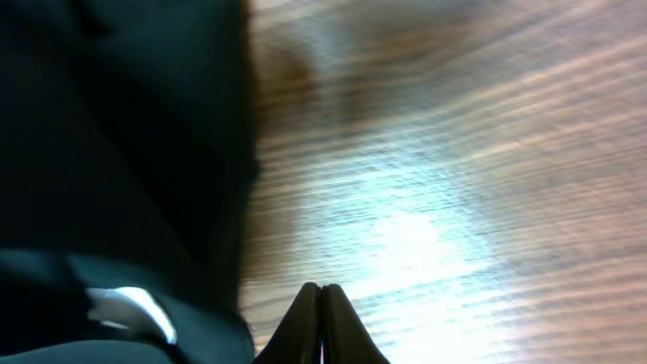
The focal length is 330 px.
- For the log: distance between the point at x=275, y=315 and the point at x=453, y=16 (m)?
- ~0.157 m
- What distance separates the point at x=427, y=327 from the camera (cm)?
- It's roughly 16.1 cm from the lens.
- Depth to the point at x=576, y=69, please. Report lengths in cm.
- That's 10.0 cm.
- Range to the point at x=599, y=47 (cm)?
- 9.7 cm.
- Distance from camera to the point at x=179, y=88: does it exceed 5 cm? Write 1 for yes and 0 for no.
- 1
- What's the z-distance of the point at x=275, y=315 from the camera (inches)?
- Roughly 6.9 in from the viewpoint.
